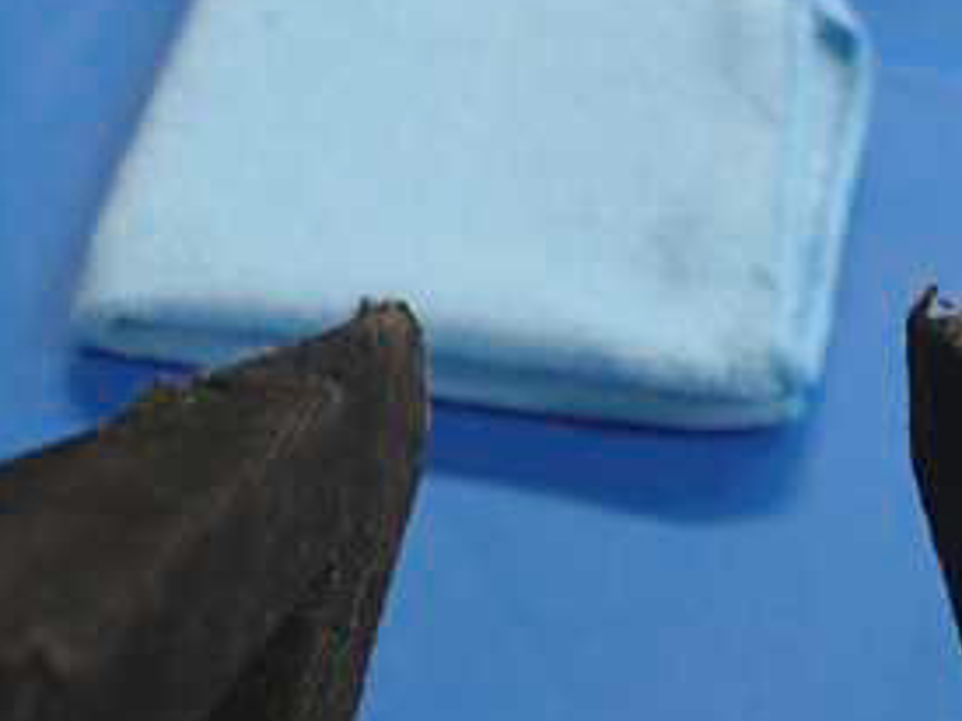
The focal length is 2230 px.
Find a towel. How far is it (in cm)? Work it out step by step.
Location: (484, 138)
Edges: (147, 100), (855, 183)
Size in the image = sqrt((855 - 147)**2 + (183 - 100)**2) = 713 px
Real size ~ 15.6 cm
Depth = focal length * real size / size in the image = 2230 * 15.6 / 713 = 48.8 cm
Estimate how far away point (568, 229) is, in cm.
46.4
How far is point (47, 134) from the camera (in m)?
0.495
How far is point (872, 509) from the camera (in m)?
0.440
